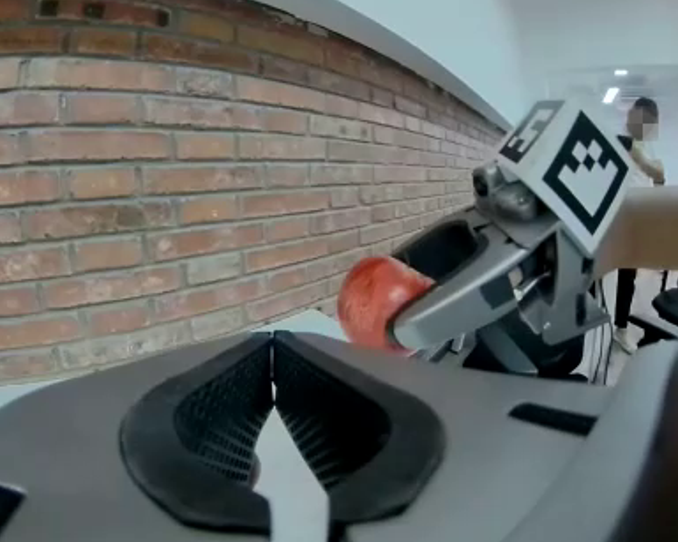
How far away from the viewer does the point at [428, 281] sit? 19.1 centimeters
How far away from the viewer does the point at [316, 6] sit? 36.2 centimeters
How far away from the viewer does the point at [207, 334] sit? 50.5 centimeters
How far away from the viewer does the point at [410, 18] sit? 51.9 centimeters
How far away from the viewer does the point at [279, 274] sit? 59.9 centimeters
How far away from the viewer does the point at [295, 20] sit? 43.0 centimeters
